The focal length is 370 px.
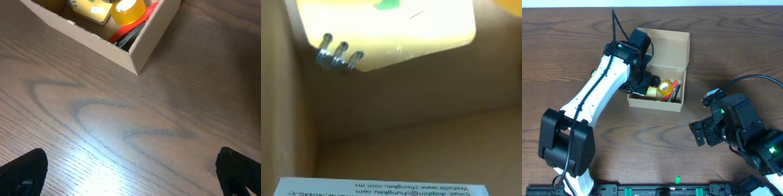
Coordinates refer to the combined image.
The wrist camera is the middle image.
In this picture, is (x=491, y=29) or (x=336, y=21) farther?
(x=491, y=29)

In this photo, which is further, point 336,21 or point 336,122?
point 336,122

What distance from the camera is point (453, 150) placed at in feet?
0.58

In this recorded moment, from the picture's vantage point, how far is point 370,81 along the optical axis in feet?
0.64

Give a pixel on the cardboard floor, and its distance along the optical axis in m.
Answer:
(468, 149), 0.175 m

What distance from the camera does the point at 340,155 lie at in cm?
19.0

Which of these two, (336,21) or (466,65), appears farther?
(466,65)

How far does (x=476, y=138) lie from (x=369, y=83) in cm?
6.2

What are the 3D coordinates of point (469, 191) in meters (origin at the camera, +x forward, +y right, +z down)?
(0.089, 0.019, 0.023)

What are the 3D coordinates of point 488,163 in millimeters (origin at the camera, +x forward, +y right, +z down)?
(161, 42, 29)

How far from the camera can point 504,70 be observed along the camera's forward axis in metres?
0.20

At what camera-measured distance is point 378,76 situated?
7.61 inches

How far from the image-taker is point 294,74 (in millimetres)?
168

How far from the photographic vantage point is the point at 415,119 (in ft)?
0.67

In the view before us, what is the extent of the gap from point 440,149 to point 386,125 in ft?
0.13

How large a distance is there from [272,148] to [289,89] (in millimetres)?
41

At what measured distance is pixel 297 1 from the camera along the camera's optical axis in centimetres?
16.4

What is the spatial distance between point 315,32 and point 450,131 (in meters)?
0.09
